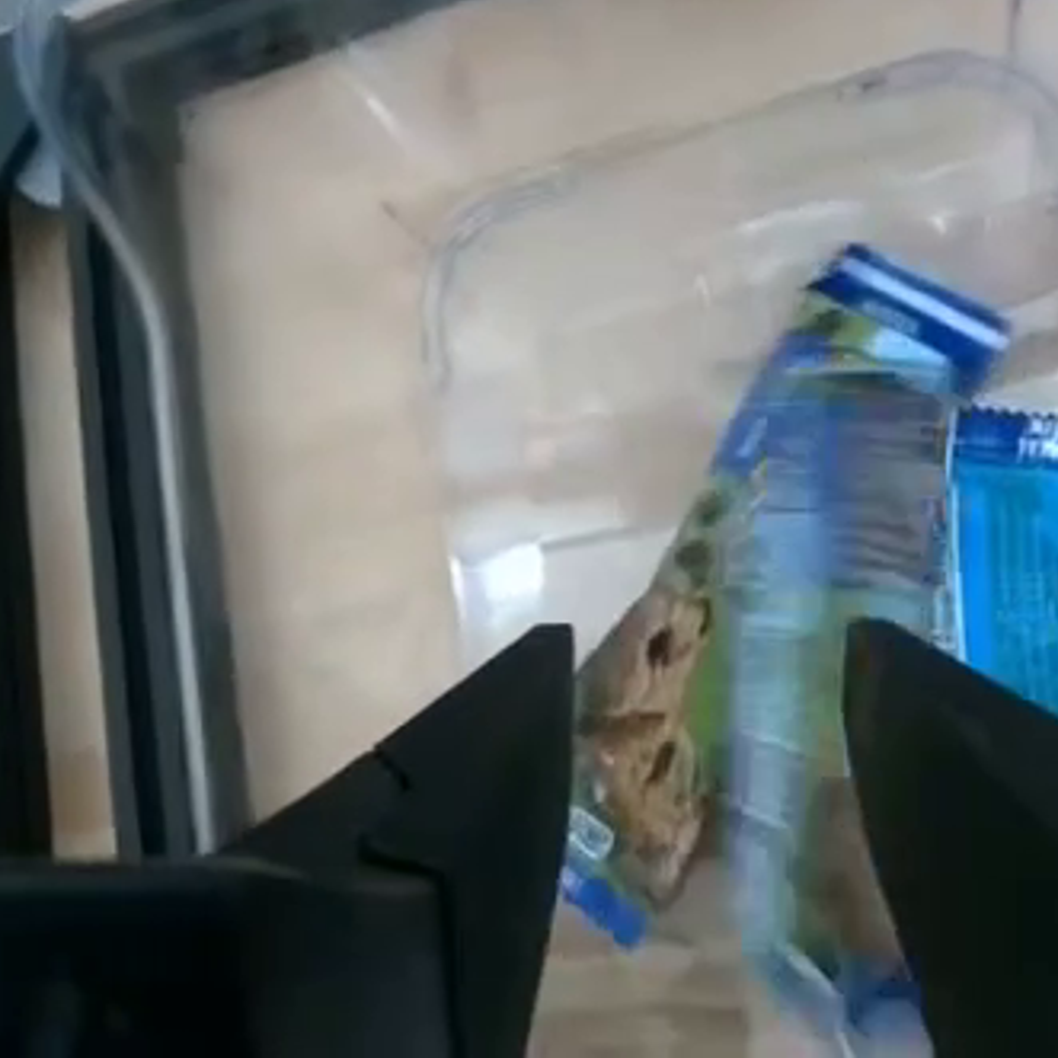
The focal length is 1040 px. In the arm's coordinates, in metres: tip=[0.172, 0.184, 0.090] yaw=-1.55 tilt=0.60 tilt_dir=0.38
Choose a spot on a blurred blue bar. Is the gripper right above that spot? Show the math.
Blurred blue bar: pixel (823, 548)
Where the gripper would land: (784, 689)
Gap right in the picture ≈ 0.008 m
Gap up in the picture ≈ 0.025 m
Picture right, in the arm's axes = (cos(yaw), sin(yaw)) = (cos(-1.55), sin(-1.55)) = (0.021, -1.000)
Picture up, in the arm's axes = (-sin(yaw), cos(yaw)) = (1.000, 0.021)
Move = gap right × picture right + gap up × picture up = 0.008 × (0.021, -1.000) + 0.025 × (1.000, 0.021) = (0.025, -0.007) m
Target = tip + move = (0.172, 0.184) + (0.025, -0.007) = (0.197, 0.177) m
Distance to move = √(0.025² + (-0.007)²) = 0.026 m
Lined up (within 0.02 m)? 0.026 ≥ 0.02, so no
